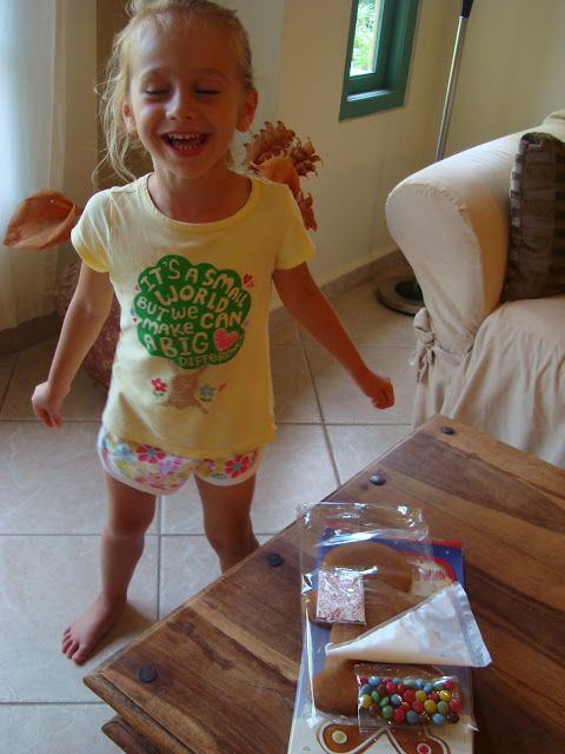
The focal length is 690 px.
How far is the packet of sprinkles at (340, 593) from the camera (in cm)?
74.4
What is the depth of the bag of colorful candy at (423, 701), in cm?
64.5
